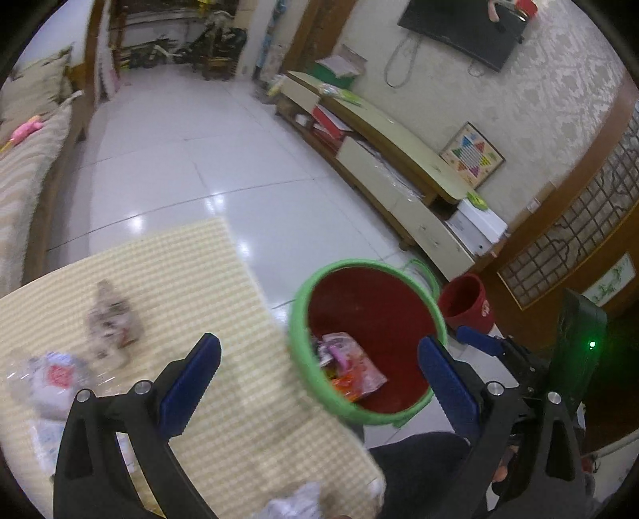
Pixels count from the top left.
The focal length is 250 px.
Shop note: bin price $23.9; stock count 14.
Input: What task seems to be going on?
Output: Clearing trash off a table
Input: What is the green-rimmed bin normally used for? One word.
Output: Trash
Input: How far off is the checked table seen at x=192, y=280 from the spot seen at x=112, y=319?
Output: 124 mm
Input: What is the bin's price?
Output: The bin's price is $23.9.
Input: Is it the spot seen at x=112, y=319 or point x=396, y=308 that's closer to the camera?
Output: The spot seen at x=112, y=319
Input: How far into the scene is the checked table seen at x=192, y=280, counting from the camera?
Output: 291 mm
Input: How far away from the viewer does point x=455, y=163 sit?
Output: 1143 mm
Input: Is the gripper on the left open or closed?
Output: The gripper on the left is open.
